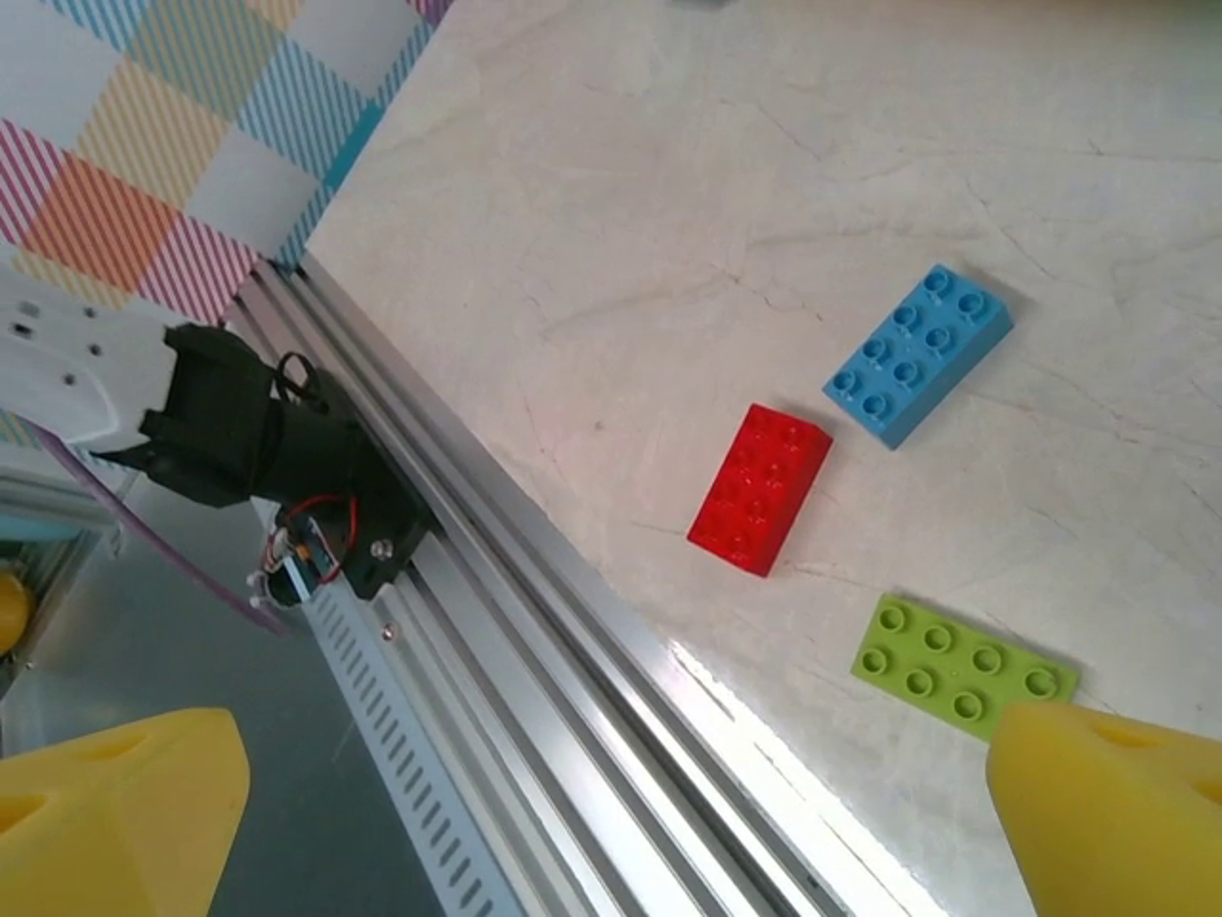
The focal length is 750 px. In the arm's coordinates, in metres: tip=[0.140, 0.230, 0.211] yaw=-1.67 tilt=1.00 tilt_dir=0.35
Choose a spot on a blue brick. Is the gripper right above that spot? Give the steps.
Blue brick: pixel (948, 323)
Spot straight below the gripper: (961, 759)
Gap right in the picture ≈ 0.027 m
Gap up in the picture ≈ 0.147 m
Picture right, in the arm's axes = (cos(yaw), sin(yaw)) = (cos(-1.67), sin(-1.67)) = (-0.099, -0.995)
Picture up, in the arm's axes = (-sin(yaw), cos(yaw)) = (0.995, -0.099)
Move = gap right × picture right + gap up × picture up = 0.027 × (-0.099, -0.995) + 0.147 × (0.995, -0.099) = (0.144, -0.041) m
Goal = tip + move = (0.140, 0.230) + (0.144, -0.041) = (0.284, 0.189) m
Distance to move = √(0.144² + (-0.041)²) = 0.150 m
Lined up (within 0.02 m)? 0.150 ≥ 0.02, so no
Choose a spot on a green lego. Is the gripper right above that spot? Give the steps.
Green lego: pixel (951, 669)
Spot straight below the gripper: (961, 759)
Gap right in the picture ≈ 0.004 m
Gap up in the picture ≈ 0.028 m
Picture right, in the arm's axes = (cos(yaw), sin(yaw)) = (cos(-1.67), sin(-1.67)) = (-0.099, -0.995)
Picture up, in the arm's axes = (-sin(yaw), cos(yaw)) = (0.995, -0.099)
Move = gap right × picture right + gap up × picture up = 0.004 × (-0.099, -0.995) + 0.028 × (0.995, -0.099) = (0.027, -0.007) m
Goal = tip + move = (0.140, 0.230) + (0.027, -0.007) = (0.167, 0.223) m
Distance to move = √(0.027² + (-0.007)²) = 0.028 m
Lined up (within 0.02 m)? 0.028 ≥ 0.02, so no
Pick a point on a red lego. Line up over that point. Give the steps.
Red lego: pixel (745, 520)
Spot straight below the gripper: (961, 759)
Gap right in the picture ≈ -0.060 m
Gap up in the picture ≈ 0.090 m
Picture right, in the arm's axes = (cos(yaw), sin(yaw)) = (cos(-1.67), sin(-1.67)) = (-0.099, -0.995)
Picture up, in the arm's axes = (-sin(yaw), cos(yaw)) = (0.995, -0.099)
Move = gap right × picture right + gap up × picture up = -0.060 × (-0.099, -0.995) + 0.090 × (0.995, -0.099) = (0.095, 0.051) m
Goal = tip + move = (0.140, 0.230) + (0.095, 0.051) = (0.235, 0.281) m
Distance to move = √(0.095² + 0.051²) = 0.108 m
Lined up before the move (within 0.02 m)? 0.108 ≥ 0.02, so no
